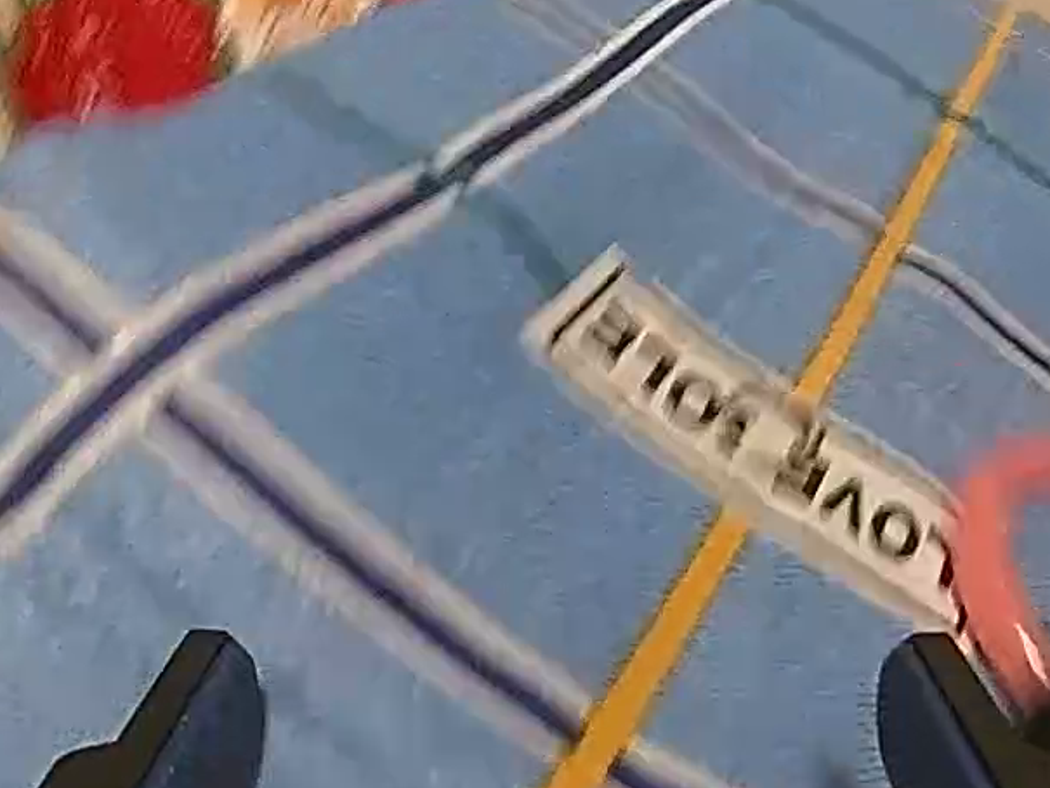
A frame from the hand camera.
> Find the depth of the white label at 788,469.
About 189mm.
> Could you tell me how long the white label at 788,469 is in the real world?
About 89mm.
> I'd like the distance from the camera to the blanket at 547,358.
About 181mm.
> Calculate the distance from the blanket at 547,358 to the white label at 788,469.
About 48mm.
